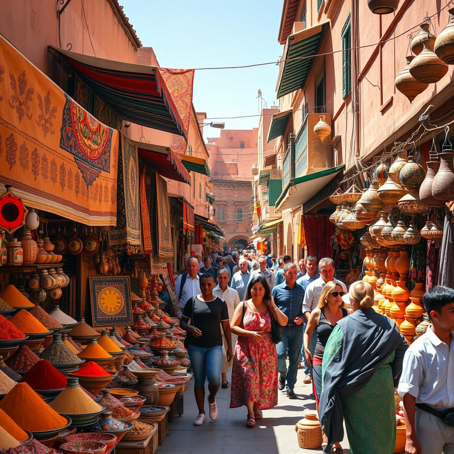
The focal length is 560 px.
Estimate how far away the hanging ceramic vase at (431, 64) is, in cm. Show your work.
Edge pixels: (424, 42), (444, 75)
Actual span ≈ 27.8 cm
Span in the image = √((444 − 424)² + (75 − 42)²) = 39 px
Depth = focal length × actual span ÷ span in the image = 560 × 27.8 ÷ 39 = 399.2 cm
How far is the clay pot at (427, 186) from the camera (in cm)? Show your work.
Edge pixels: (428, 161), (432, 206)
Actual span ≈ 34.5 cm
Span in the image = √((432 − 428)² + (206 − 161)²) = 45 px
Depth = focal length × actual span ÷ span in the image = 560 × 34.5 ÷ 45 = 429.3 cm
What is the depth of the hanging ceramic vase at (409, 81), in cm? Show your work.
Edge pixels: (406, 61), (428, 86)
Actual span ≈ 27.1 cm
Span in the image = √((428 − 406)² + (86 − 61)²) = 33 px
Depth = focal length × actual span ÷ span in the image = 560 × 27.1 ÷ 33 = 459.9 cm
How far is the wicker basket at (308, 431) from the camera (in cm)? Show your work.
Edge pixels: (308, 413), (308, 449)
Actual span ≈ 32.8 cm
Span in the image = 449 − 413 = 36 px
Depth = focal length × actual span ÷ span in the image = 560 × 32.8 ÷ 36 = 510.2 cm
